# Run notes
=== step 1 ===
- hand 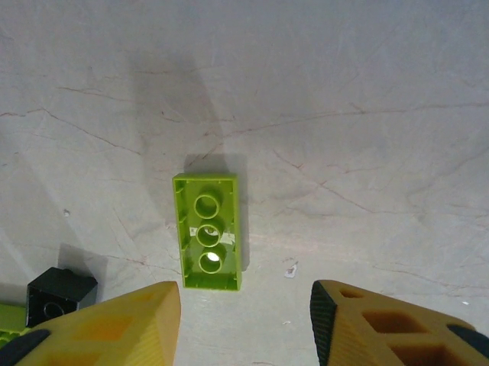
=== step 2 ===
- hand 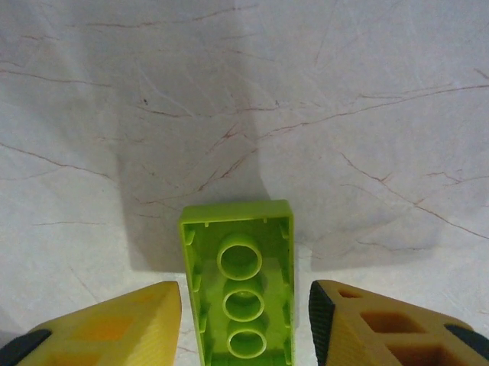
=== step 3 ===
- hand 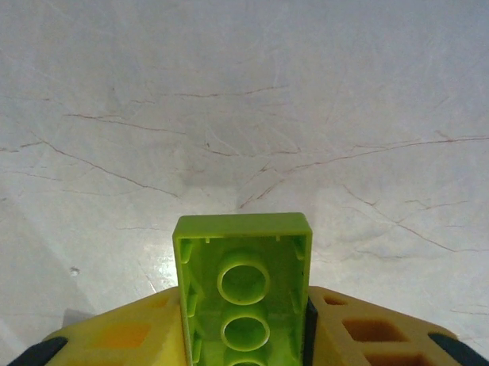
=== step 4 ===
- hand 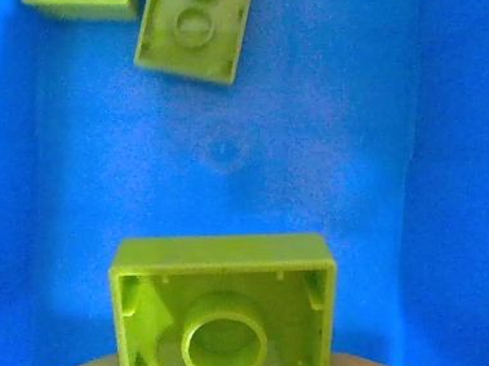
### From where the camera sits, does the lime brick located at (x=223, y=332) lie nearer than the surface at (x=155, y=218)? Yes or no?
Yes.

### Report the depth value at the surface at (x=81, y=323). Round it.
17cm.

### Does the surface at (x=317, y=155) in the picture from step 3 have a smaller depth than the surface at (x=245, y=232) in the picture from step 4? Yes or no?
Yes.

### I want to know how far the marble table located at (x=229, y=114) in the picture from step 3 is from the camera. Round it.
12cm.

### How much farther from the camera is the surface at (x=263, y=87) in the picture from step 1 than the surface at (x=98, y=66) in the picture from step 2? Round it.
6cm.

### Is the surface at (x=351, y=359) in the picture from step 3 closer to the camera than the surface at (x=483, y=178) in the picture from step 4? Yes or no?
Yes.

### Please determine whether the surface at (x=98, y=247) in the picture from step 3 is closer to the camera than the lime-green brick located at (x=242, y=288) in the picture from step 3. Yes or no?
No.

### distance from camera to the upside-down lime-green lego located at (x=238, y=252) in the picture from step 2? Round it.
9cm.

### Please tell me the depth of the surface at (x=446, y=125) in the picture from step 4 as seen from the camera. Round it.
15cm.

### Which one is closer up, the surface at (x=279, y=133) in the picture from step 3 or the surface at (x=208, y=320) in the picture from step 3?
The surface at (x=208, y=320) in the picture from step 3.

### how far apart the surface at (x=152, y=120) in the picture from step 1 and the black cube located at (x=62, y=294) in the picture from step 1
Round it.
11cm.

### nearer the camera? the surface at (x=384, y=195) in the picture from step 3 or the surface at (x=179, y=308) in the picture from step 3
The surface at (x=179, y=308) in the picture from step 3.

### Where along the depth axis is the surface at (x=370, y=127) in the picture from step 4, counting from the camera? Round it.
17cm.

